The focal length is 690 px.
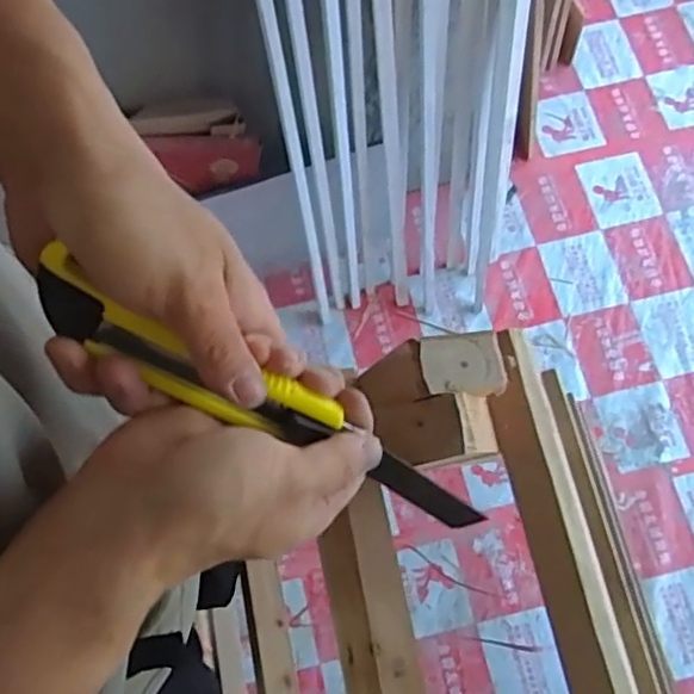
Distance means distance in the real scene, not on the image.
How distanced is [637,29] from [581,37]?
0.672 feet

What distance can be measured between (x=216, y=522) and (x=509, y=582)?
167.6 centimetres

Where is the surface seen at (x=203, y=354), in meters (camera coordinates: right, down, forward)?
(-0.056, 0.003, 0.269)

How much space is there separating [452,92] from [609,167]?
0.75m

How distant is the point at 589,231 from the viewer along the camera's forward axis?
208.0 cm

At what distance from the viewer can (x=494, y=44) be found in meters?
1.44

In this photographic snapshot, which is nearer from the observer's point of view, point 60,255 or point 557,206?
point 60,255

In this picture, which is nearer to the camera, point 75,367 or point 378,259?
point 75,367

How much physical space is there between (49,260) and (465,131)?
163.5 centimetres

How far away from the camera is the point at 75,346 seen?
26.9 cm

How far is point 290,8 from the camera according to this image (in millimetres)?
1265

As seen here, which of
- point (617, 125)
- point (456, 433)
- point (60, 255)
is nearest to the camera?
point (60, 255)

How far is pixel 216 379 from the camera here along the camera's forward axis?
0.27m

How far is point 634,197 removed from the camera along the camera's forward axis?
2.11 m

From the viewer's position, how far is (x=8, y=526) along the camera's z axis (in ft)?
0.91

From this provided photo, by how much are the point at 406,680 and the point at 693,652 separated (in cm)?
166.5

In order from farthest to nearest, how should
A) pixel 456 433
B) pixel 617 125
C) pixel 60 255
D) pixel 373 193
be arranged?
pixel 617 125, pixel 373 193, pixel 456 433, pixel 60 255

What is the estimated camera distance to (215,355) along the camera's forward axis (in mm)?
269

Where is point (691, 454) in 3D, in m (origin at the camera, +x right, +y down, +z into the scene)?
(0.931, 0.292, 1.858)

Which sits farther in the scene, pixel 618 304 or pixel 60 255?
pixel 618 304

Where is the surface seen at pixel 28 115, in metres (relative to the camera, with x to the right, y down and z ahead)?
(-0.116, -0.084, 0.249)

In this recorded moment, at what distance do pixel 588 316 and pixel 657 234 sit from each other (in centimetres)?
34.9

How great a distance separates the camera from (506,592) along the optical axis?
1.76 m
